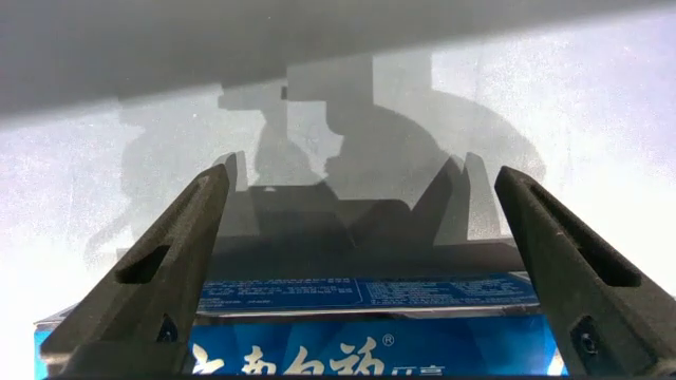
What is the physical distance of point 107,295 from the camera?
0.072 metres

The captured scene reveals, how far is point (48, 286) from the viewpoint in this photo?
0.136 metres

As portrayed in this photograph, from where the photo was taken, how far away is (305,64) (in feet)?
0.445

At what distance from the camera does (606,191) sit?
5.35 inches

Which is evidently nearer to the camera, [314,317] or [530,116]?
[314,317]

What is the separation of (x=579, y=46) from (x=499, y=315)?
11.1cm

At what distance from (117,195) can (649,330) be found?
0.161m

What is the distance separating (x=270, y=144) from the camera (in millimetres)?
136

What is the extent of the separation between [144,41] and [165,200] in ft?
0.208

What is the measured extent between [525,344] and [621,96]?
10.4 centimetres

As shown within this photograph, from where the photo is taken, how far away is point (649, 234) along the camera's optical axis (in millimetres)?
138

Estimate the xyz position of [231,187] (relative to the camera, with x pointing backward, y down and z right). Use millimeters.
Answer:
(-138, -3, -42)

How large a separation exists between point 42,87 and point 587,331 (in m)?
0.195

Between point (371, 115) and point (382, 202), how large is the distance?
0.035 m

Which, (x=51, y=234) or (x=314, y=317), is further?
(x=51, y=234)

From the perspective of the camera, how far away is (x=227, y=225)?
0.456 feet

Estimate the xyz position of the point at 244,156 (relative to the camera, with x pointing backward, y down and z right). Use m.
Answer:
(-0.136, -0.015, -0.037)

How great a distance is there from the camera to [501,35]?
137 mm

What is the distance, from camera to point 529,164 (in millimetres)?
135

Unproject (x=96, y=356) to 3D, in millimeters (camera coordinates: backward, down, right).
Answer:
(-59, 27, -41)
